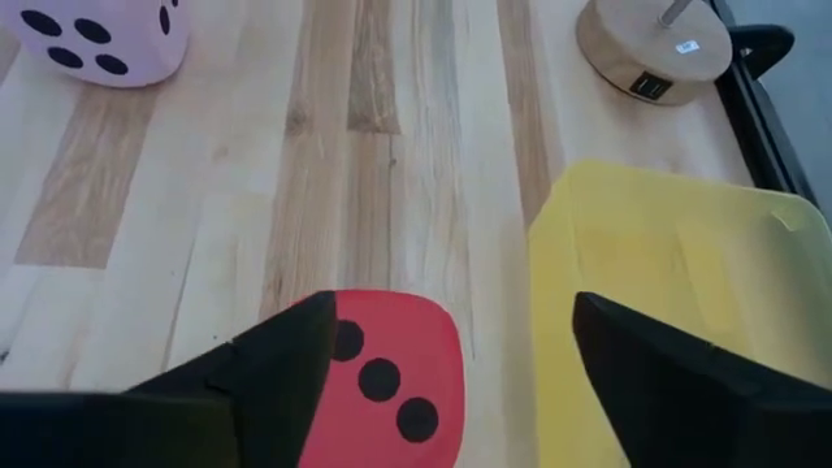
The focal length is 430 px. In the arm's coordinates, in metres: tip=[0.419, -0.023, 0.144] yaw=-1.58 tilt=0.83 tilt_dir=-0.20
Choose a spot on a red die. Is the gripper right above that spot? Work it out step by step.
Red die: pixel (391, 407)
Where the gripper would land: (407, 358)
Offset right in the image: about -0.006 m
Offset up in the image: about -0.019 m
Image right, in the arm's axes = (cos(yaw), sin(yaw)) = (cos(-1.58), sin(-1.58)) = (-0.009, -1.000)
Image up, in the arm's axes = (-sin(yaw), cos(yaw)) = (1.000, -0.009)
Move = offset right * image right + offset up * image up = -0.006 * (-0.009, -1.000) + (-0.019) * (1.000, -0.009) = (-0.019, 0.006) m
Goal = tip + move = (0.419, -0.023) + (-0.019, 0.006) = (0.400, -0.017) m
Distance to move = sqrt((-0.019)^2 + 0.006^2) = 0.01992 m
Lined up (within 0.02 m)? 0.01992 < 0.02, so yes
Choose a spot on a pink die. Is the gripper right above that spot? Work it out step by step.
Pink die: pixel (113, 40)
Where the gripper would land: (407, 358)
Offset right in the image: about -0.176 m
Offset up in the image: about 0.184 m
Image right, in the arm's axes = (cos(yaw), sin(yaw)) = (cos(-1.58), sin(-1.58)) = (-0.009, -1.000)
Image up, in the arm's axes = (-sin(yaw), cos(yaw)) = (1.000, -0.009)
Move = offset right * image right + offset up * image up = -0.176 * (-0.009, -1.000) + 0.184 * (1.000, -0.009) = (0.186, 0.174) m
Goal = tip + move = (0.419, -0.023) + (0.186, 0.174) = (0.605, 0.151) m
Distance to move = sqrt(0.186^2 + 0.174^2) = 0.255 m
Lined up (within 0.02 m)? 0.255 >= 0.02, so no
